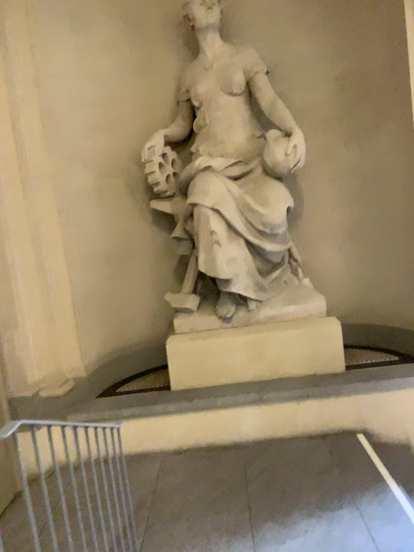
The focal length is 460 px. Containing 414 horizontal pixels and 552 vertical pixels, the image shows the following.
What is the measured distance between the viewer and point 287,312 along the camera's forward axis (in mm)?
4195

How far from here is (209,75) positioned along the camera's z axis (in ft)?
14.3

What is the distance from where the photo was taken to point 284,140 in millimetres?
3914

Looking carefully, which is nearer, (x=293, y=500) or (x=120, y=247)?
(x=293, y=500)

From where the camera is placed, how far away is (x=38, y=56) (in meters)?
4.00

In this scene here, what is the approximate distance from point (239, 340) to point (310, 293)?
2.69 feet

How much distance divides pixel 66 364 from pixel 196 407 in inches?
49.8

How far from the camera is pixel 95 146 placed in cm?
459

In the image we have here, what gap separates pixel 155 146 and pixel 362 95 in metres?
2.00

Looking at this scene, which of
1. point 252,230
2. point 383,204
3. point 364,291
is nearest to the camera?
point 252,230

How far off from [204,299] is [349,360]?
1.51 meters

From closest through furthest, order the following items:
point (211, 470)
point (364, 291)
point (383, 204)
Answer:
1. point (211, 470)
2. point (383, 204)
3. point (364, 291)

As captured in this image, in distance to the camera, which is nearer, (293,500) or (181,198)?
(293,500)

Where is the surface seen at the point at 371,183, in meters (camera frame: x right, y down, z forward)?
(1.58, -0.88, 4.47)

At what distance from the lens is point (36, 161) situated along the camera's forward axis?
13.1 feet

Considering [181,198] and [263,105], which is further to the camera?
[181,198]

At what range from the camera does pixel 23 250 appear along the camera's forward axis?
394 cm

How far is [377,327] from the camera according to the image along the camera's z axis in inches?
186

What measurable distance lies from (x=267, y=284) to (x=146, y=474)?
76.5 inches

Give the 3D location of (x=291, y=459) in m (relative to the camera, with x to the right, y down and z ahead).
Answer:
(0.66, 1.47, 3.66)

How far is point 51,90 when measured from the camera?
4.15 m

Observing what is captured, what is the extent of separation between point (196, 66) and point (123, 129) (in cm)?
100

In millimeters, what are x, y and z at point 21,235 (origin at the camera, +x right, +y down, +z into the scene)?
(-1589, -336, 3932)
